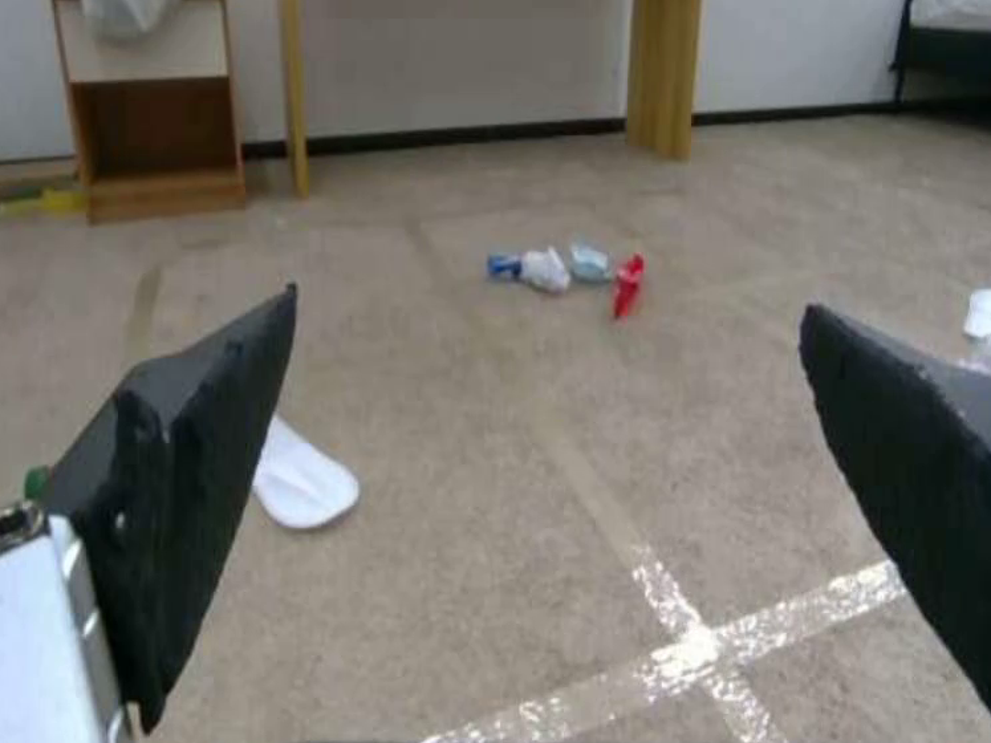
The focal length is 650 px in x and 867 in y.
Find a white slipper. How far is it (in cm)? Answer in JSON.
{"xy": [303, 487], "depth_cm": 82.2}
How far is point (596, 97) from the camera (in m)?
2.648
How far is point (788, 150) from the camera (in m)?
2.507
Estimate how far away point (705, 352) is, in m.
1.163
